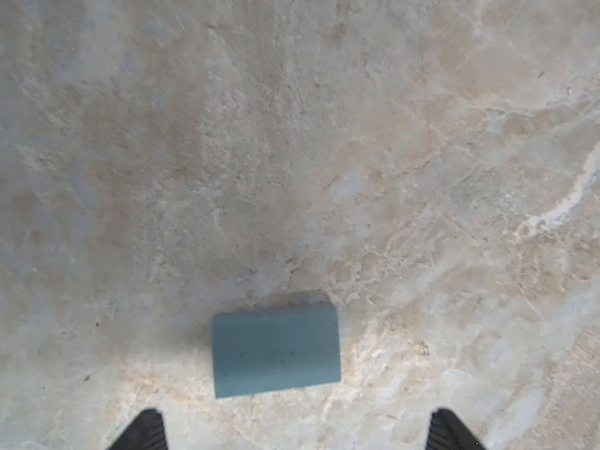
Quick one: depth of point <49, 251>, in cm? Reply in plain English. The range from the camera to point <49, 251> is 14.2cm.
Between point <64, 8> and point <483, 353>, which is further from where the shot was taken? Reply in plain English. Of point <483, 353> and point <64, 8>, the camera is farther from point <483, 353>.
8.3cm — is point <195, 298> closer than that to the camera? (Y/N) N.
Are the camera and point <102, 72> more than 20cm apart? (Y/N) N.
Point <44, 37>: less than 20cm from camera? (Y/N) Y.
What's the distance from my viewpoint to point <203, 130>, in cm? Reply in plain English. By my estimate, point <203, 130> is 14.4cm from the camera.
